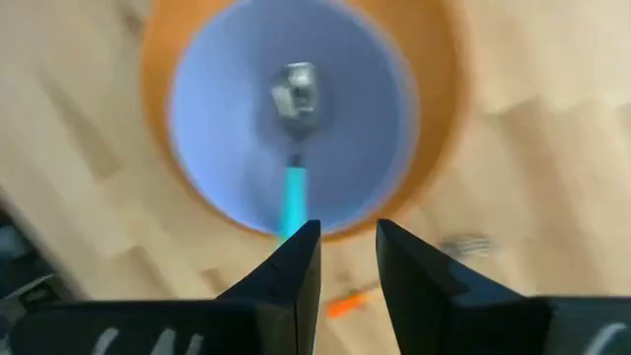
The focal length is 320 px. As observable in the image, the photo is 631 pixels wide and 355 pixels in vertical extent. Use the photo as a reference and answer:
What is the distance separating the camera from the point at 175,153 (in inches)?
11.59

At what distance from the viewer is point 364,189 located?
0.232 meters

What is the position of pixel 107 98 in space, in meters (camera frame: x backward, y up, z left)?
(-0.290, 0.074, 0.195)

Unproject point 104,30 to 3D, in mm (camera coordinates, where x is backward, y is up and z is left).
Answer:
(-275, 129, 188)

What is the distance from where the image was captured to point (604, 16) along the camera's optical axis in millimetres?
235

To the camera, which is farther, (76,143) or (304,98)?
(76,143)

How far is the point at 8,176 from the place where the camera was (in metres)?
0.322

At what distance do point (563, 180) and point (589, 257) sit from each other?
0.078 meters

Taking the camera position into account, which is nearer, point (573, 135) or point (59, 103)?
point (573, 135)

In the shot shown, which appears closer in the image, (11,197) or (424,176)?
(424,176)

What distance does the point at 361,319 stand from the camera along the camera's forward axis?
32.3cm

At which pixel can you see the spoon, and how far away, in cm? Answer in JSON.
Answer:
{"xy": [295, 99], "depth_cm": 24.6}

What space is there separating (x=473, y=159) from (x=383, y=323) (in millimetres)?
184

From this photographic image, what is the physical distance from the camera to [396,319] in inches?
3.36

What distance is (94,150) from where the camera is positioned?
30.5 cm

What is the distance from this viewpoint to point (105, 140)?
0.988 ft

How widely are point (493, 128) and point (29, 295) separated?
1.492 feet

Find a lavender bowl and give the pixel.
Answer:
(227, 148)

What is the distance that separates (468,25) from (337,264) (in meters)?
0.233
